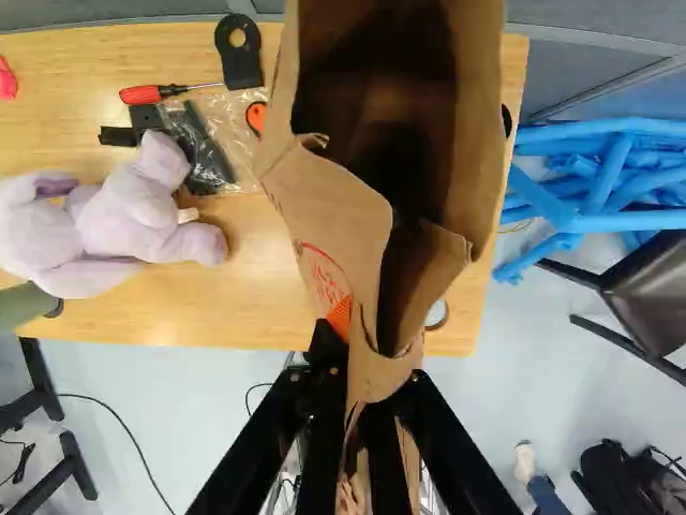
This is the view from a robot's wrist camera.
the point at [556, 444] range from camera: 1.53 meters
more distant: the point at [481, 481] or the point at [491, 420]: the point at [491, 420]
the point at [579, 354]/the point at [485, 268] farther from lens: the point at [579, 354]
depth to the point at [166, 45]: 0.41 meters
